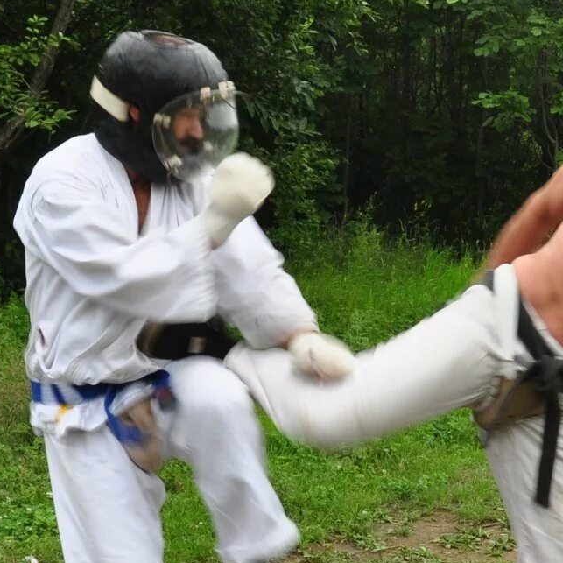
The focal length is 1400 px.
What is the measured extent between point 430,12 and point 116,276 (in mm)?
12047

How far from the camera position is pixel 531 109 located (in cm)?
1423

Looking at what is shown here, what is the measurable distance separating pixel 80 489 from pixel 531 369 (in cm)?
131

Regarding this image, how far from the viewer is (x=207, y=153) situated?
3.97 metres

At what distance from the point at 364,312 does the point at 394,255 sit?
83.7 inches

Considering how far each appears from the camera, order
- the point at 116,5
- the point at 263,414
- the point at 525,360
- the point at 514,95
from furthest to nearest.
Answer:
1. the point at 514,95
2. the point at 116,5
3. the point at 263,414
4. the point at 525,360

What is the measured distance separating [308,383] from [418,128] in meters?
12.0

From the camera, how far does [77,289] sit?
3.77 m

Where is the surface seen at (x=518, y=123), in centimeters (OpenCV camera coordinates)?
(258, -172, 1515)

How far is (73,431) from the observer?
399 centimetres

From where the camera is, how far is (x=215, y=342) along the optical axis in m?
4.14

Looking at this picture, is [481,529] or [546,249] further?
[481,529]

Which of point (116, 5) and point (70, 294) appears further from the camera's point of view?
point (116, 5)

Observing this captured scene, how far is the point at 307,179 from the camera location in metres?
12.3

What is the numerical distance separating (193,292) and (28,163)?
26.5ft

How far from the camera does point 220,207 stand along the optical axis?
12.1 ft

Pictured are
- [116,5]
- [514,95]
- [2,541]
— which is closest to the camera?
[2,541]

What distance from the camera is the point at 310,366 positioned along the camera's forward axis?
387cm

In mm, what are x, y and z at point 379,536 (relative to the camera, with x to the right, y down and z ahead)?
(487, 1267, 6891)

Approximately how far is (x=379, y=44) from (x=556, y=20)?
2.85m

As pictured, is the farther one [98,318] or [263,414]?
[263,414]

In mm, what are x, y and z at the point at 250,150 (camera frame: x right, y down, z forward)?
(-250, -1081, 11623)

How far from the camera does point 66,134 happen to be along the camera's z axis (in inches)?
451
